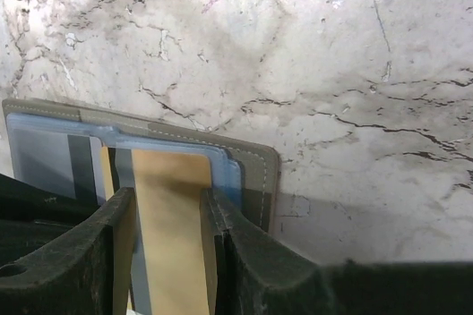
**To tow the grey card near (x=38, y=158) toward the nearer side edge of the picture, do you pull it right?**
no

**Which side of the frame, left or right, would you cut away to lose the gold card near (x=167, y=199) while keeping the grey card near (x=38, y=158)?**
right

